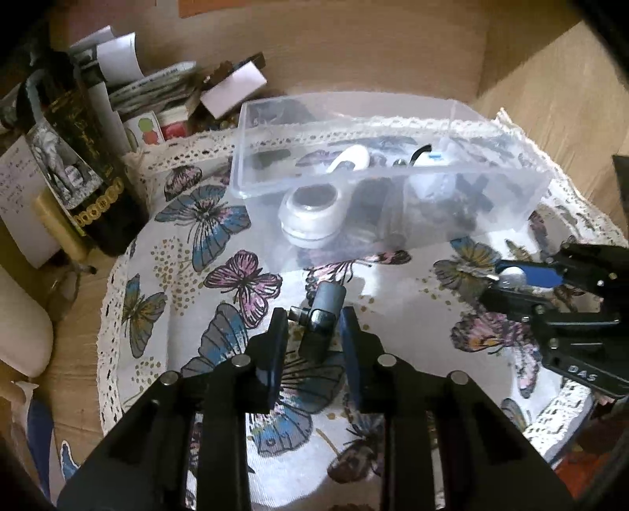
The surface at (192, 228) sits 7.2 in from the camera.
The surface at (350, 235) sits 5.7 in from the camera.
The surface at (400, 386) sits 2.5 in from the camera.
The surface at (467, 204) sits 5.6 in from the camera.
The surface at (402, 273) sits 6.3 in from the camera.
